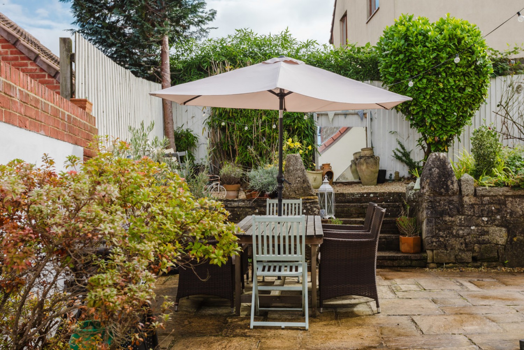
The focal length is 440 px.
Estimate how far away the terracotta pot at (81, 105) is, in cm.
434.4
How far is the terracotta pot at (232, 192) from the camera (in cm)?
727.7
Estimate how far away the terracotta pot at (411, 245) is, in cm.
612.1
